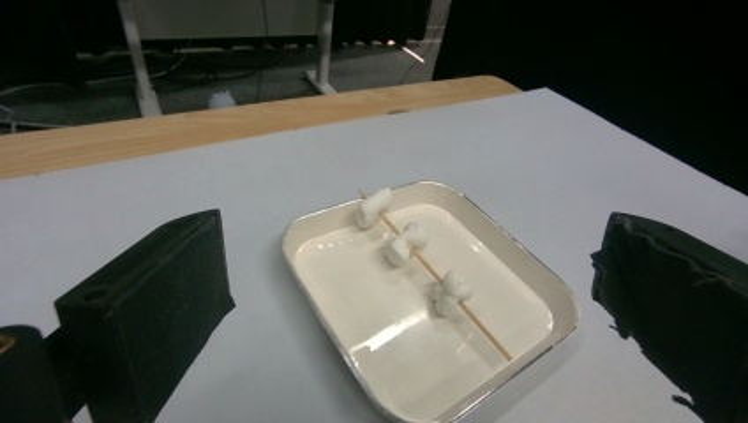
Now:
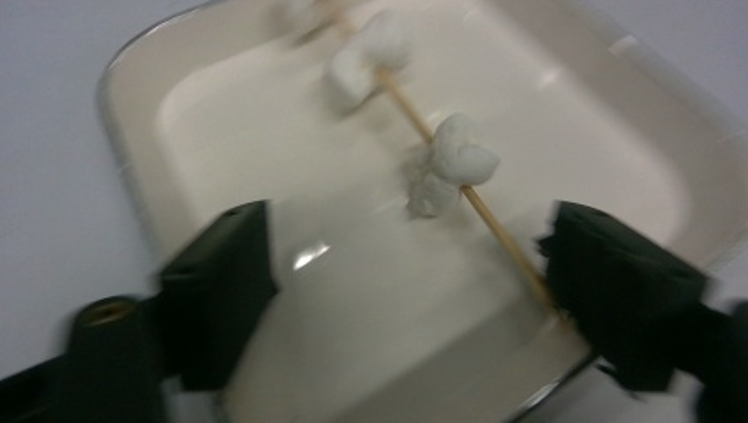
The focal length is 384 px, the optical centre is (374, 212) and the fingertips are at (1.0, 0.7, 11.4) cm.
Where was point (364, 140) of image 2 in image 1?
[403, 280]
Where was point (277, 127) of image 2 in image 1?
[358, 272]
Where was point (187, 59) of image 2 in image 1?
[309, 233]
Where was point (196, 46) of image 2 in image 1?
[315, 227]
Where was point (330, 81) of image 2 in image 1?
[390, 252]
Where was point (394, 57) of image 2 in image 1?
[420, 243]
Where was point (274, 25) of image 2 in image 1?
[349, 220]
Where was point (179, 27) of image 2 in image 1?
[315, 217]
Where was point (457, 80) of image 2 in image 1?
[447, 253]
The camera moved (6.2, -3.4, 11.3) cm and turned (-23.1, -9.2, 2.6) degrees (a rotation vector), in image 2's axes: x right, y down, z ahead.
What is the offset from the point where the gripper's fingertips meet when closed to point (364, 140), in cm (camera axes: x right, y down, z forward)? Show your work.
In image 1: (403, 280)
Lens distortion: small
Corrected for the turn = (403, 280) rotated by (23.1, 9.2, -2.6) degrees = (467, 119)
Parallax in x = 467 - 364 = 103 px
Pixels from centre = 467 - 374 = 93 px
Depth = (focal length * move right - pixels from centre * move ahead) / parallax = (384 * 6.2 - 93 * 11.3) / 103 = (2380.8 - 1050.9) / 103 = 1329.9 / 103 = 12.9 cm
Right of the camera = (x - centre x) * depth / focal length = (364 - 374) * 12.9 / 384 = -0.3 cm
Down from the camera = (y - centre y) * depth / focal length = (140 - 212) * 12.9 / 384 = -2.4 cm
Offset = (right, down, depth) - fingertips = (-0.3, -2.4, 12.9) - (1.0, 0.7, 11.4) = (-1.3, -3.1, 1.5) cm
Between the fingers? no
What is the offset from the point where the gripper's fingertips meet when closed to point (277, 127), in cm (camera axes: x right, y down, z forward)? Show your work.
In image 1: (358, 272)
Lens distortion: small
Corrected for the turn = (358, 272) rotated by (23.1, 9.2, -2.6) degrees = (420, 114)
Parallax in x = 420 - 277 = 143 px
Pixels from centre = 420 - 374 = 46 px
Depth = (focal length * move right - pixels from centre * move ahead) / parallax = (384 * 6.2 - 46 * 11.3) / 143 = (2380.8 - 519.8) / 143 = 1861 / 143 = 13.0 cm
Right of the camera = (x - centre x) * depth / focal length = (277 - 374) * 13.0 / 384 = -3.3 cm
Down from the camera = (y - centre y) * depth / focal length = (127 - 212) * 13.0 / 384 = -2.9 cm
Offset = (right, down, depth) - fingertips = (-3.3, -2.9, 13.0) - (1.0, 0.7, 11.4) = (-4.3, -3.6, 1.6) cm
Between the fingers? no
